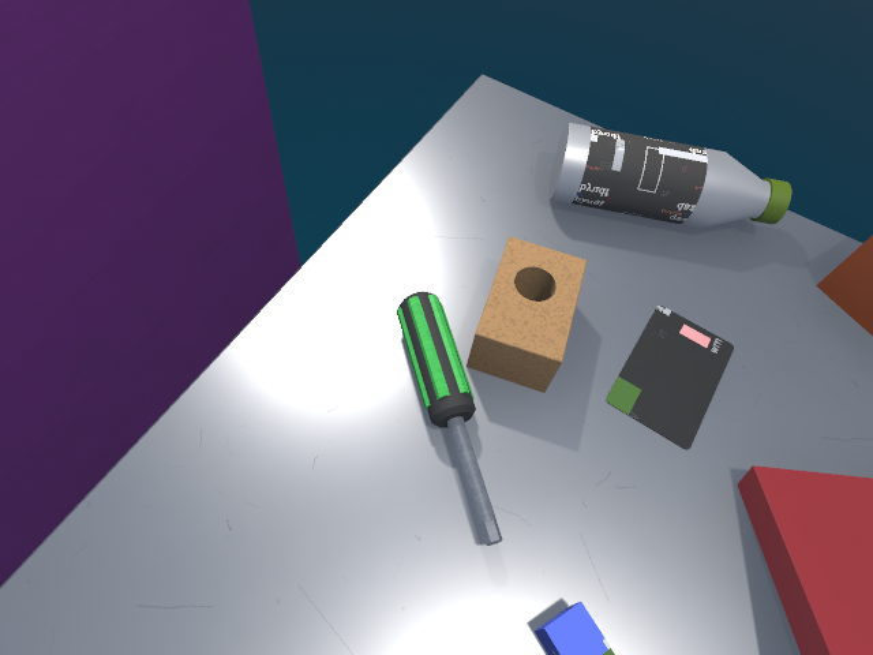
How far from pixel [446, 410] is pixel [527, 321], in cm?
7 centimetres
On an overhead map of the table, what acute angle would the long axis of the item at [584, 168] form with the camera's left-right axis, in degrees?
10°
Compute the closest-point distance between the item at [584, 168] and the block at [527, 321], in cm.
6 centimetres
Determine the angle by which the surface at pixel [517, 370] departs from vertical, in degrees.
0°
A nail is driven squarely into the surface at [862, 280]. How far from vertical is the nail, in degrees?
90°
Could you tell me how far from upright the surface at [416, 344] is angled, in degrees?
37°
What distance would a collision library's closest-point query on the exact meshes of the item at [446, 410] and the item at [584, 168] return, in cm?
12 centimetres
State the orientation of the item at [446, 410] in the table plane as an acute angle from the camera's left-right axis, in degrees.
74°
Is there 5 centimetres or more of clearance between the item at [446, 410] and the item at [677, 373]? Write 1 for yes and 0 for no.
1
